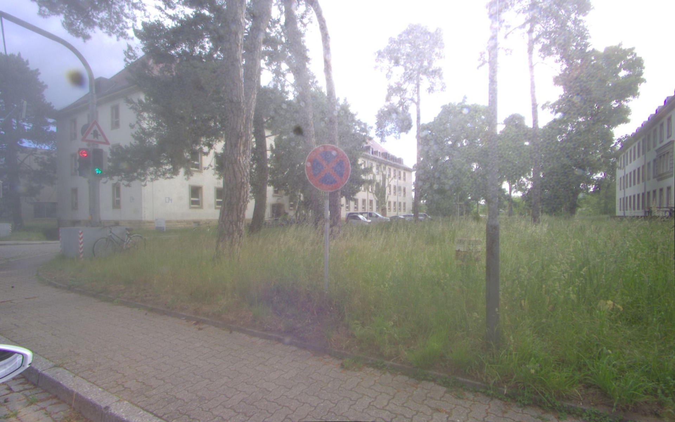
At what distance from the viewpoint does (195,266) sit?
6020mm

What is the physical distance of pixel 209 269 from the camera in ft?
19.7

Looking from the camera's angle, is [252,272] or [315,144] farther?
[315,144]

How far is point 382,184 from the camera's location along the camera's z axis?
70662 millimetres

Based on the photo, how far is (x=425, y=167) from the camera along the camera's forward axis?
47917 mm

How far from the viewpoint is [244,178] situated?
7101 mm

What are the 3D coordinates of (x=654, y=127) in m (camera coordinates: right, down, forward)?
(37.70, -10.28, 41.13)

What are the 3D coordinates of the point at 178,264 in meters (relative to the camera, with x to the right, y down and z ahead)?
(-3.06, 0.87, 6.61)

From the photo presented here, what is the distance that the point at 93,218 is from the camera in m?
34.2

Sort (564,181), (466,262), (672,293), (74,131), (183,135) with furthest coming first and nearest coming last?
1. (564,181)
2. (74,131)
3. (183,135)
4. (466,262)
5. (672,293)

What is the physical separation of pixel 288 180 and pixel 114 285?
83.0 feet

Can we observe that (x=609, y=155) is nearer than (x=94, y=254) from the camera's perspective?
No

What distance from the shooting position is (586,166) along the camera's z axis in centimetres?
4115

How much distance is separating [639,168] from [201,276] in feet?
204

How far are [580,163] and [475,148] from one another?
43.8 feet

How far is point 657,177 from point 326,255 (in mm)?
50215

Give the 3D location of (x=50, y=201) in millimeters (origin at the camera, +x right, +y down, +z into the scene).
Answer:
(-47358, -2485, 56956)

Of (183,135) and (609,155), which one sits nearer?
(183,135)

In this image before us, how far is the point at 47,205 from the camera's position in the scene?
4701 cm

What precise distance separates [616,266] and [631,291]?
297 millimetres

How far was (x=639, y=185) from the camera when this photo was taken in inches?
1909

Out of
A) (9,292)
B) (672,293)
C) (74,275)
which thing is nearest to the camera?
(672,293)

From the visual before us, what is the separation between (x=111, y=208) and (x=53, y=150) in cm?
1674
